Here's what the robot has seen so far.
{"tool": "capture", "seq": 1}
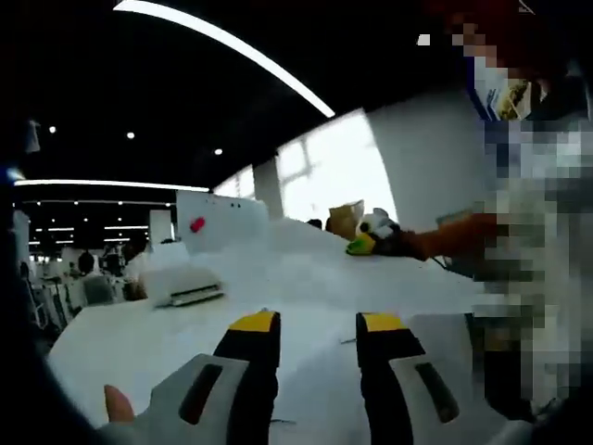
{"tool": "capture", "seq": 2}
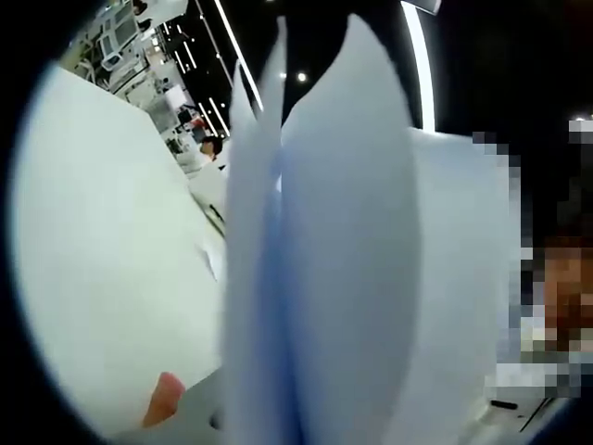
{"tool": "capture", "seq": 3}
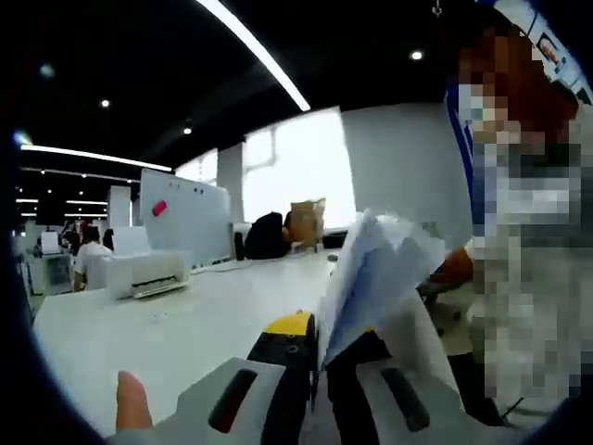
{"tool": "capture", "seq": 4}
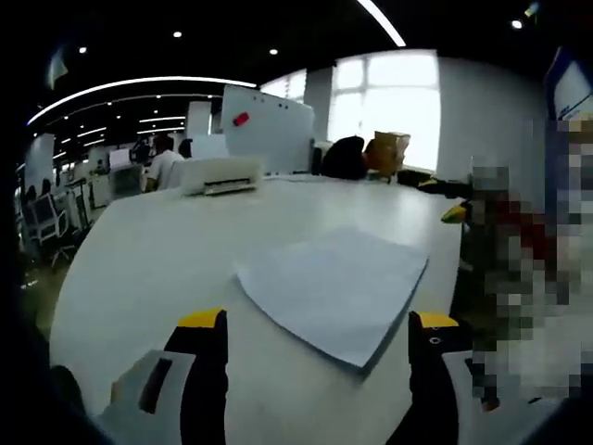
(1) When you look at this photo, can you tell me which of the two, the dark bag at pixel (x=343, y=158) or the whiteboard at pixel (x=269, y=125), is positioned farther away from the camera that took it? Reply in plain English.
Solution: The dark bag.
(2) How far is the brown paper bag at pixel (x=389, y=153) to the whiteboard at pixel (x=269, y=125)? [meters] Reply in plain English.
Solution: Looks like 1.03 m.
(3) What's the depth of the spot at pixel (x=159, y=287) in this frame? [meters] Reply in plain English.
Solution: I'd estimate 0.20 m.
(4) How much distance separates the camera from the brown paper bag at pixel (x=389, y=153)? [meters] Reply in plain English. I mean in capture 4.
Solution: 1.54 m.
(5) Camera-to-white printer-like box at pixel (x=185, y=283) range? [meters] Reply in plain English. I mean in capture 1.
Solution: I'd say 0.66 m.
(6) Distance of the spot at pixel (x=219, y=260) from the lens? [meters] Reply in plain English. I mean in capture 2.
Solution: 0.39 m, roughly.
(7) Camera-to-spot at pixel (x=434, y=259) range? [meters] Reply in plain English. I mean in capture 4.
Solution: The camera is 0.34 m from the spot at pixel (x=434, y=259).
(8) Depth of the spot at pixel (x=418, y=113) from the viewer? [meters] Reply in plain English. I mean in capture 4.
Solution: 1.94 m from the camera.
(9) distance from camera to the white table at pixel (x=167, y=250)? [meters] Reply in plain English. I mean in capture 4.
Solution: Close to 0.29 m.
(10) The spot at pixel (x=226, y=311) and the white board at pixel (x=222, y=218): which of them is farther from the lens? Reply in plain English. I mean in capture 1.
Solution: The white board at pixel (x=222, y=218) is more distant.
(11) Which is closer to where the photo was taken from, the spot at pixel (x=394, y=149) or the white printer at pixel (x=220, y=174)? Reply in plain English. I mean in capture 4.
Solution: It's the white printer at pixel (x=220, y=174).
